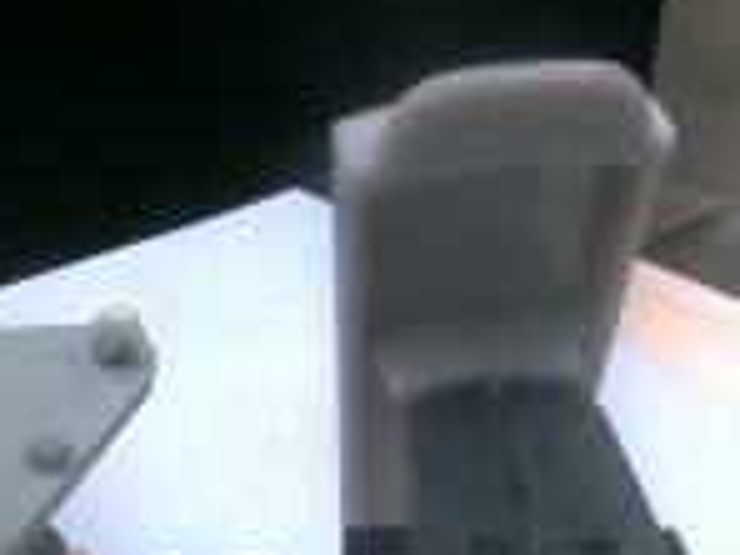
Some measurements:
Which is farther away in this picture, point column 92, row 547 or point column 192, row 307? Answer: point column 192, row 307
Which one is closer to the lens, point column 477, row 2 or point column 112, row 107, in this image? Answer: point column 112, row 107
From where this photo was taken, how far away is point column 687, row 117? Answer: approx. 1606 millimetres
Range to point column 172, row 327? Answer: approx. 437 millimetres
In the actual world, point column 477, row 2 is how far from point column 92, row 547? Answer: approx. 846 millimetres
